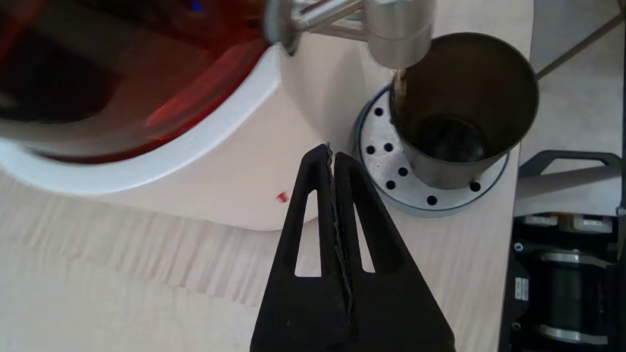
Taking depth into account, what's the distance between the tap near <393, 6> and the surface at <30, 248> in centimeters?
52.0

Which has more distance from the camera: the tap near <393, 6> or the surface at <230, 169>?
surface at <230, 169>

Between the surface at <550, 135> and the surface at <560, 270>, which is further from where the shot was taken?
surface at <550, 135>

Which is at less depth: the surface at <241, 145> or the surface at <443, 273>?
surface at <241, 145>

